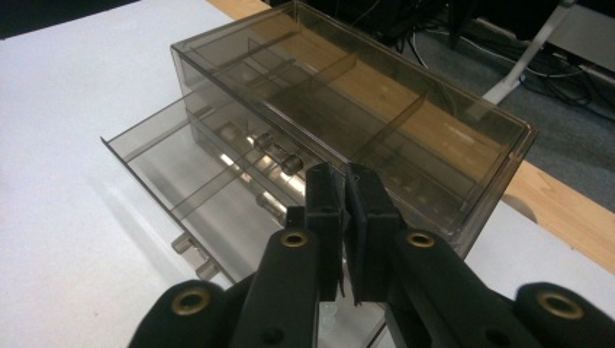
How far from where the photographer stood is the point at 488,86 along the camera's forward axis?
4.874ft

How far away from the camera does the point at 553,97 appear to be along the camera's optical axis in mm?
1483

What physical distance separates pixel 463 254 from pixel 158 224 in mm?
222

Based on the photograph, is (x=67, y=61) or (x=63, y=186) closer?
(x=63, y=186)

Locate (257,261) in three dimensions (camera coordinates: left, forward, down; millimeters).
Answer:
(38, 245, 68)

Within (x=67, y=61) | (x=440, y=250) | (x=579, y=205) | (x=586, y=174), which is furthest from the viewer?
(x=586, y=174)

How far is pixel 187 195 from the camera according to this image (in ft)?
0.901

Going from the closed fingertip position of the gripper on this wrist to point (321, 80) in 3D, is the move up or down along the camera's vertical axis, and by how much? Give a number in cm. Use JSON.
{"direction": "up", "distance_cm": 8.6}

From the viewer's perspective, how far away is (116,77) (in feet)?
1.172

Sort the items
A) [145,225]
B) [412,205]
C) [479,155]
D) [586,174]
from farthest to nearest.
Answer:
[586,174]
[145,225]
[479,155]
[412,205]

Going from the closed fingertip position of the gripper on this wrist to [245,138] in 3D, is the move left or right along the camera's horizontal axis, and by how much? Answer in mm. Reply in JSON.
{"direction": "left", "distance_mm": 54}

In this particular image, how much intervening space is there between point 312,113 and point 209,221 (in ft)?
0.404

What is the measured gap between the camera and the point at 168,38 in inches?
16.20

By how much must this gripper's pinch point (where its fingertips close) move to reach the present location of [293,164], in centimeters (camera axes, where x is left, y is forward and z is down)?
(1.7, 8.4, -1.2)

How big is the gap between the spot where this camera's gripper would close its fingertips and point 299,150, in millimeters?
83

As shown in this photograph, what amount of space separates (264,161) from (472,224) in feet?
0.454

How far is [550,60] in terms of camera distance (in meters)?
1.532

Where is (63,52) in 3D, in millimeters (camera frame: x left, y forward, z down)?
(293, 375, -145)

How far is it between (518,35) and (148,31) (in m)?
1.751

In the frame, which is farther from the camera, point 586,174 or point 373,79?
point 586,174

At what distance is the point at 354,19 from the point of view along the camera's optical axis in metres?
1.522

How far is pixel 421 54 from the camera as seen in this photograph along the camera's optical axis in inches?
63.14

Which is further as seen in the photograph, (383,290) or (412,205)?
(412,205)

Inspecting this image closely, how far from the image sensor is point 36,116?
0.312m

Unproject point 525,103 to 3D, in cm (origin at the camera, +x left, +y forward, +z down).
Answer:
(-100.8, 144.3, -32.3)

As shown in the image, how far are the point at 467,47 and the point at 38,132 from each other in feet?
6.182

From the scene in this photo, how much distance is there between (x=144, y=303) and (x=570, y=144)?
64.61 inches
